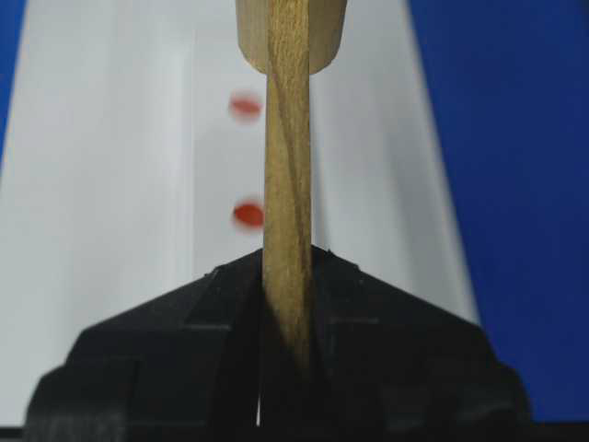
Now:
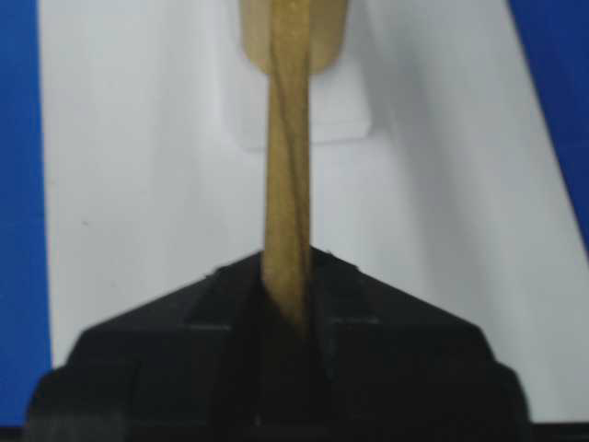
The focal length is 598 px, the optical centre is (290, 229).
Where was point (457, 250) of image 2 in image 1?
out of view
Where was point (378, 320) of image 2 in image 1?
on the gripper
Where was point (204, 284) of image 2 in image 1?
on the gripper
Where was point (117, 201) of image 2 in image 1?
out of view
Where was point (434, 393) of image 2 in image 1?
on the gripper
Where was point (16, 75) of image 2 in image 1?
out of view
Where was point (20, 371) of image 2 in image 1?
out of view
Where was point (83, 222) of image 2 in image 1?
out of view
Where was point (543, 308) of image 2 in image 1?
out of view
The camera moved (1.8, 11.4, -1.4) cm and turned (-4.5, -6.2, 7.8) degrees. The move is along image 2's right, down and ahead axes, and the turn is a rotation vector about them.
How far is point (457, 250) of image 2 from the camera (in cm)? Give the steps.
Match in image 1: out of view, so can't triangulate
Estimated depth ~ 25.9 cm
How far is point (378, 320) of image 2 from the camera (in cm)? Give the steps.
Match in image 1: it moves with the camera, so can't triangulate
Estimated depth ~ 8.8 cm
